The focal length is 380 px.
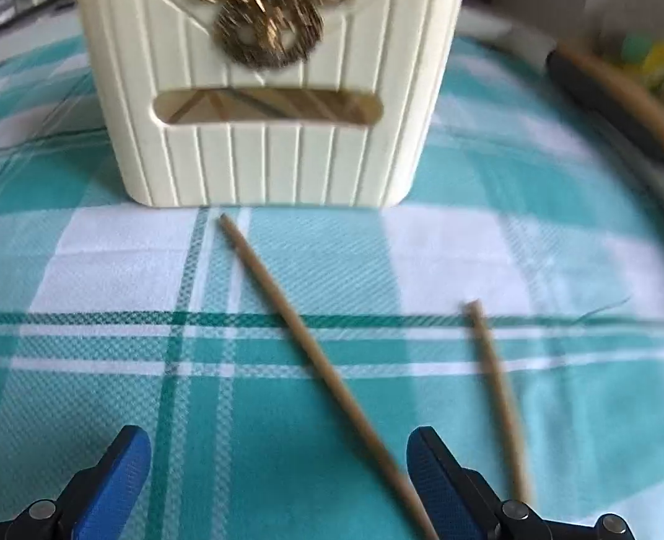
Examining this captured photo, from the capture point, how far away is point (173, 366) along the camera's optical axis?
13.2 centimetres

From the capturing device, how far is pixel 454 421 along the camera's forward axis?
0.438 feet

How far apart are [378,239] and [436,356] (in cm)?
6.6

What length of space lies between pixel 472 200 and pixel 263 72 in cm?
14.6

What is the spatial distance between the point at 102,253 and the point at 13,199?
0.345 feet

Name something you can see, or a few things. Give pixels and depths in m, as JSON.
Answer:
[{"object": "cream ribbed utensil holder", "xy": [267, 80], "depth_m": 0.141}]

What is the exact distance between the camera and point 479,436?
0.429ft

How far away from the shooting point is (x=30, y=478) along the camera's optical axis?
0.092 meters

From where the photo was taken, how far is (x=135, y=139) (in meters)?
0.153

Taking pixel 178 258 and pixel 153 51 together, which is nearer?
pixel 153 51

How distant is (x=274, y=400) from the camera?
0.130 metres

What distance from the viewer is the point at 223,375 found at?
0.133 metres

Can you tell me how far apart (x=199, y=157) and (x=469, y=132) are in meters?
0.221

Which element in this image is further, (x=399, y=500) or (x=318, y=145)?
(x=318, y=145)

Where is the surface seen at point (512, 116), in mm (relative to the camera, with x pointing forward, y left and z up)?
(338, -186, 160)

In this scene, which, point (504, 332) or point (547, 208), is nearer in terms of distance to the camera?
point (504, 332)

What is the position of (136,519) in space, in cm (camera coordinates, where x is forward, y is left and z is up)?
(9.3, 6.2, -8.0)

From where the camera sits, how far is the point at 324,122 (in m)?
0.160
